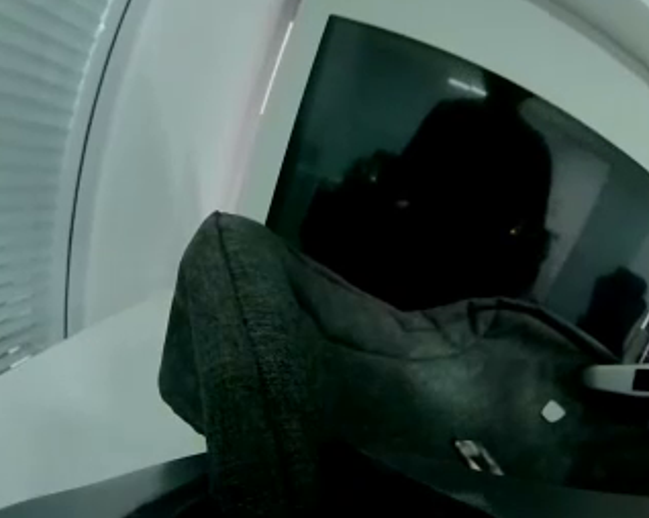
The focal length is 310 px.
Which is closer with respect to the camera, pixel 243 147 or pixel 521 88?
pixel 521 88

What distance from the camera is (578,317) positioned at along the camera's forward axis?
39.5cm

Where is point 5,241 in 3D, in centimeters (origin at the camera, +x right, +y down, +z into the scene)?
(-33.9, -2.9, 23.3)

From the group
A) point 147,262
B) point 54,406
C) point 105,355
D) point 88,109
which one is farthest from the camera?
point 147,262

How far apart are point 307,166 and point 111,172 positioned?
0.850ft

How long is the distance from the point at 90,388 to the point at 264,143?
2.017 ft

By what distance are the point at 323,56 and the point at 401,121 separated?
121 millimetres

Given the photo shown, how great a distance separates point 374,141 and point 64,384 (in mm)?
457

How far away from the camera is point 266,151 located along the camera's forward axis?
0.703m

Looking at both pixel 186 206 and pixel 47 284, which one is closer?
pixel 47 284

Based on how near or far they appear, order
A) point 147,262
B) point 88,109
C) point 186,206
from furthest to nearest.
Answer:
point 186,206, point 147,262, point 88,109

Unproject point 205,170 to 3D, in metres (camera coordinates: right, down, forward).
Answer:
(-0.244, -0.189, 0.604)

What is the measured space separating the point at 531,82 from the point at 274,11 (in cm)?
64.1

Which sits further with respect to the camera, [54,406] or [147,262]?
[147,262]

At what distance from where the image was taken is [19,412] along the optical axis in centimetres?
19.1

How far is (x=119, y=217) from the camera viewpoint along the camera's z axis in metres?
0.391

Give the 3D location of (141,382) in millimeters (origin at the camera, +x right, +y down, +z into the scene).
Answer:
(-220, 148, 315)

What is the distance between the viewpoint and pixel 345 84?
1.145 feet

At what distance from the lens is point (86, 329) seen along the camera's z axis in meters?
0.362

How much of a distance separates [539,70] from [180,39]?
31.89 inches

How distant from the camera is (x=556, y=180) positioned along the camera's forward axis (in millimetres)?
356

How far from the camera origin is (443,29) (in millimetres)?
647

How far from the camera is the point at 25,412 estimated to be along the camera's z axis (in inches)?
7.67
